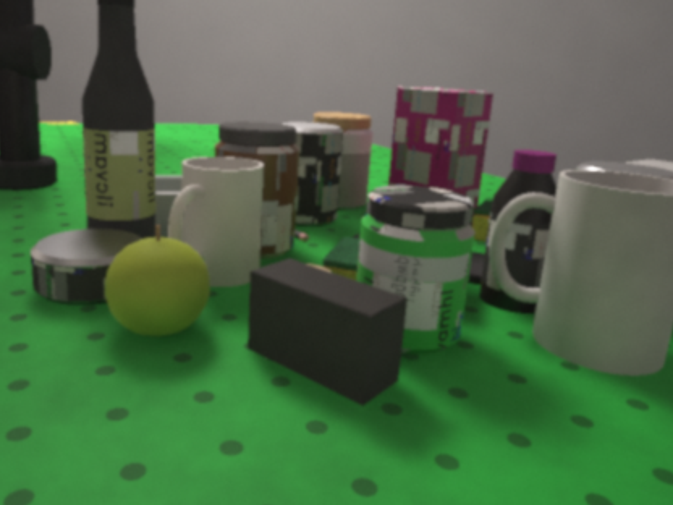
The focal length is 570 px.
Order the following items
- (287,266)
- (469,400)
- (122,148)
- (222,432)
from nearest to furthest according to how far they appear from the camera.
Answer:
(222,432) < (469,400) < (287,266) < (122,148)

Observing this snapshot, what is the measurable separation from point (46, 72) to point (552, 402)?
2.300ft

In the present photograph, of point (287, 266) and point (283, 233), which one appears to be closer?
point (287, 266)

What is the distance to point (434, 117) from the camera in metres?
0.636

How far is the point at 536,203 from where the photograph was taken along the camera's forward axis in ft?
1.292

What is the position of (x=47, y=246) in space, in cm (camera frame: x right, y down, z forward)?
(-21.5, -0.4, 40.8)

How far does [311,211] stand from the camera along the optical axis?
632 mm

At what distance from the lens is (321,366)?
32.6 cm

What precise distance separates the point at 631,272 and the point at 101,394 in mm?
311

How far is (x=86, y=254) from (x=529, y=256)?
325 mm

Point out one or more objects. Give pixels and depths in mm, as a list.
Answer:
- can [317,173]: 620 mm
- jar [419,259]: 350 mm
- box [440,140]: 635 mm

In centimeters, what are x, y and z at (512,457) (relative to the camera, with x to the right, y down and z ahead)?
(8.2, 9.6, 28.6)

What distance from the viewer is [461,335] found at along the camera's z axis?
0.408 m

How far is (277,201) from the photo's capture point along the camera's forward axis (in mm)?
510

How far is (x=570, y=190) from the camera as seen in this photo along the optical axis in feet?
1.211

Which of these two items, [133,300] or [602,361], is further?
[602,361]

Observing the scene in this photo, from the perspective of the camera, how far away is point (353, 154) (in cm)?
69.9

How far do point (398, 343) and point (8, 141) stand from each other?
2.026 ft
